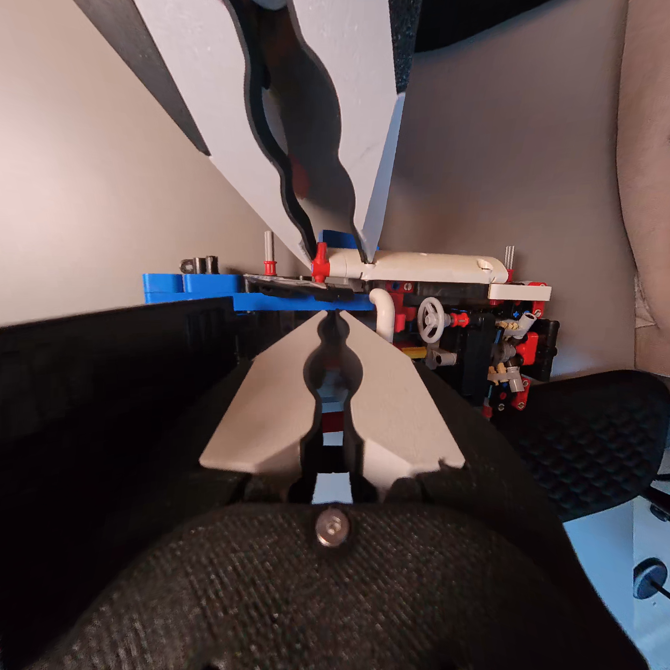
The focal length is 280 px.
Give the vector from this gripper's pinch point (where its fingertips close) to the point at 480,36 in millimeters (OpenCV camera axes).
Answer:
(86, -163, 14)

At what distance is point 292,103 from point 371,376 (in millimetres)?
159

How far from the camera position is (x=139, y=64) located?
84 millimetres

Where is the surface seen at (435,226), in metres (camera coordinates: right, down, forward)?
(0.067, -0.072, 0.187)

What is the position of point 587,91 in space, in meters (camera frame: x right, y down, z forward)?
(0.169, -0.163, 0.188)

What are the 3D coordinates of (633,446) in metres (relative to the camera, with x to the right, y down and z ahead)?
(0.256, 0.096, 0.241)

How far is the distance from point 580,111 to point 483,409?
0.693 ft

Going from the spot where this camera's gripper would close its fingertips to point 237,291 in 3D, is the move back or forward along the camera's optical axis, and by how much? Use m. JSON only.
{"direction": "back", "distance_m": 0.024}

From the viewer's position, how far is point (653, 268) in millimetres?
204

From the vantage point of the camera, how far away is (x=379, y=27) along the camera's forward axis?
77 mm

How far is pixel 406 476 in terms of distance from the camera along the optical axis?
0.208 ft

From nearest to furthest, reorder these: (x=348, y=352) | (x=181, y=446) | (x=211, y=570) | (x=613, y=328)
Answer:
1. (x=211, y=570)
2. (x=181, y=446)
3. (x=348, y=352)
4. (x=613, y=328)

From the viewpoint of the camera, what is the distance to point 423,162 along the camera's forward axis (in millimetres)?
176

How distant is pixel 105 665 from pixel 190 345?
0.229 ft

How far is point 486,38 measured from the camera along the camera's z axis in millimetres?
168

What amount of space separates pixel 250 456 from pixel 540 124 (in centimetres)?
25.8

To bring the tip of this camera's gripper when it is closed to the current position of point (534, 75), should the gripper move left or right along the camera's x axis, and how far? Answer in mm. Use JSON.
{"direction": "right", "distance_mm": 127}

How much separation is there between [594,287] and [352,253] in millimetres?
214

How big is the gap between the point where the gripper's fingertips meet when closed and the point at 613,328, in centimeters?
24.7

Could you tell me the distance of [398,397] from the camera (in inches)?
3.22

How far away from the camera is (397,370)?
9.2 cm

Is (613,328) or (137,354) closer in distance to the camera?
(137,354)

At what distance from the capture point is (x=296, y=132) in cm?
15.8

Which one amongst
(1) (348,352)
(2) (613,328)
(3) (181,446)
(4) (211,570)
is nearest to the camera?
(4) (211,570)

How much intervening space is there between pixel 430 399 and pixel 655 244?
0.797ft

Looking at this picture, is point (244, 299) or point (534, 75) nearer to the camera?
point (244, 299)

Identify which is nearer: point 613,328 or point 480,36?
point 480,36
